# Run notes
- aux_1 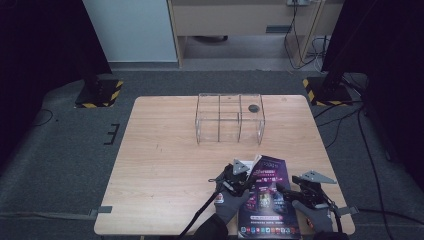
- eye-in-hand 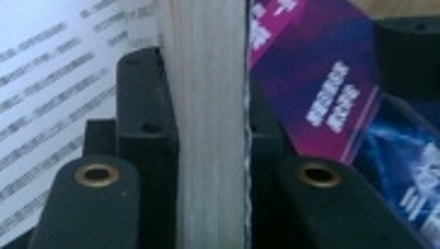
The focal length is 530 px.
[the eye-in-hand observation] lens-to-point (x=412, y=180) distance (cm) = 18
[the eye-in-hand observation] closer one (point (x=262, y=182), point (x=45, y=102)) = point (x=262, y=182)
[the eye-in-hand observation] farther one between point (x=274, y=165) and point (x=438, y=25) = point (x=438, y=25)
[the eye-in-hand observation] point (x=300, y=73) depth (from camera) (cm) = 19
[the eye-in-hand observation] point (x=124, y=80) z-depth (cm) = 10
